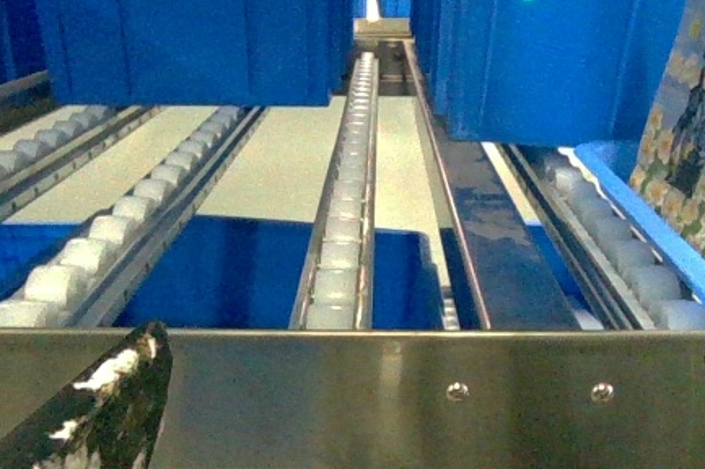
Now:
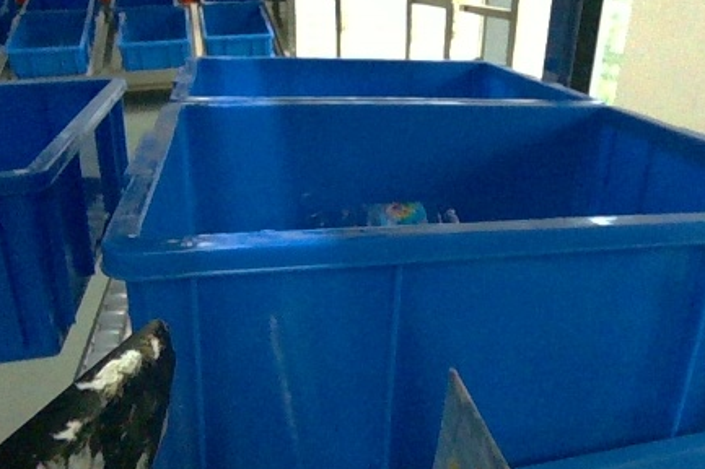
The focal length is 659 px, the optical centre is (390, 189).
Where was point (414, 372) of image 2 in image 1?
[644, 40]
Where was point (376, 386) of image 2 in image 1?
[615, 48]
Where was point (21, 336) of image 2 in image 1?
[307, 84]
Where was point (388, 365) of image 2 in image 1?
[626, 30]
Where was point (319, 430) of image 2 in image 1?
[568, 80]
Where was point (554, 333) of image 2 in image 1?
out of view
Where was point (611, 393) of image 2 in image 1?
out of view
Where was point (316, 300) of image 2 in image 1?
out of view
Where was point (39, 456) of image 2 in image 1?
on the gripper
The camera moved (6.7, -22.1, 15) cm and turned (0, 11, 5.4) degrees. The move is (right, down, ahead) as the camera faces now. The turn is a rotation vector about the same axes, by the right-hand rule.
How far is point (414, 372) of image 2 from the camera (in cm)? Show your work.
In image 1: (644, 40)
Lens distortion: small
Corrected for the turn = (644, 40) rotated by (0, -11, -5.4) degrees = (493, 31)
Disparity in y = 31 − 372 = -341 px
Pixels from centre = 31 − 189 = -158 px
Depth = (focal length × move down − pixels from centre × move ahead) ÷ disparity = (659 × (-22.1) − (-158) × 15) ÷ (-341) = (-14563.9 − (-2370)) ÷ (-341) = -12193.9 ÷ (-341) = 35.8 cm
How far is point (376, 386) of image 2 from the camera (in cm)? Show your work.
In image 1: (615, 48)
Lens distortion: small
Corrected for the turn = (615, 48) rotated by (0, -11, -5.4) degrees = (468, 40)
Disparity in y = 40 − 386 = -346 px
Pixels from centre = 40 − 189 = -149 px
Depth = (focal length × move down − pixels from centre × move ahead) ÷ disparity = (659 × (-22.1) − (-149) × 15) ÷ (-346) = (-14563.9 − (-2235)) ÷ (-346) = -12328.9 ÷ (-346) = 35.6 cm
